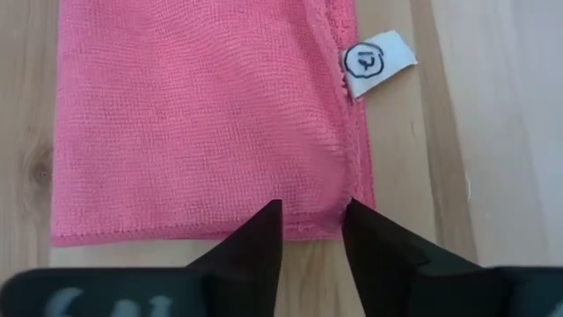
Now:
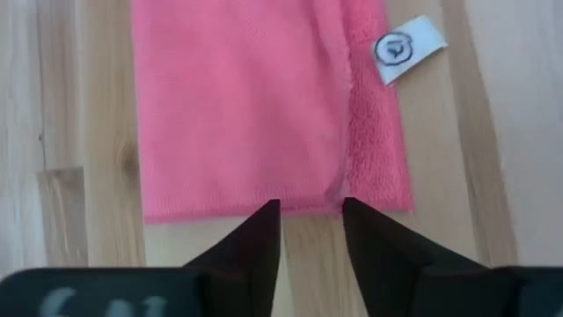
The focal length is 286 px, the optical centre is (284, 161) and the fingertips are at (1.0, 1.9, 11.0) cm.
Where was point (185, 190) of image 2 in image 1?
[110, 205]
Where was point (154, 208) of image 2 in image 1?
[67, 225]
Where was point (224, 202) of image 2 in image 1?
[160, 221]
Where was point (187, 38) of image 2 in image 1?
[131, 23]
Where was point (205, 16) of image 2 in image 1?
[155, 0]
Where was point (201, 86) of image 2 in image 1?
[141, 81]
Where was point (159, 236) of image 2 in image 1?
[70, 262]
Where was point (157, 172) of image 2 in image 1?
[75, 180]
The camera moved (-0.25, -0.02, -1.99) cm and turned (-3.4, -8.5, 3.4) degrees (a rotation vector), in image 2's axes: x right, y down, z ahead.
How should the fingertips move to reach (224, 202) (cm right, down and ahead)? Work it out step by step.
In image 1: (160, 221)
Lens distortion: small, but the point shifts too little to triangulate reliably
Depth ≈ 15.3 cm
Right of the camera = (x − centre x) × depth / focal length = (224 − 284) × 15.3 / 286 = -3.2 cm
Down from the camera = (y − centre y) × depth / focal length = (202 − 161) × 15.3 / 286 = 2.2 cm
From the fingertips = (right, down, depth) − fingertips = (-3.2, 2.2, 15.3) − (1.0, 1.9, 11.0) = (-4.2, 0.3, 4.3) cm
Would closing now pinch that exact spot? no
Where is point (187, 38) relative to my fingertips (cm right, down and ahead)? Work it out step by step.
In image 1: (131, 23)
Lens distortion: small, but the point shifts too little to triangulate reliably
Depth ≈ 16.2 cm
Right of the camera = (x − centre x) × depth / focal length = (187 − 284) × 16.2 / 286 = -5.5 cm
Down from the camera = (y − centre y) × depth / focal length = (38 − 161) × 16.2 / 286 = -7.0 cm
From the fingertips = (right, down, depth) − fingertips = (-5.5, -7.0, 16.2) − (1.0, 1.9, 11.0) = (-6.5, -8.9, 5.2) cm
Would closing now pinch that exact spot? no
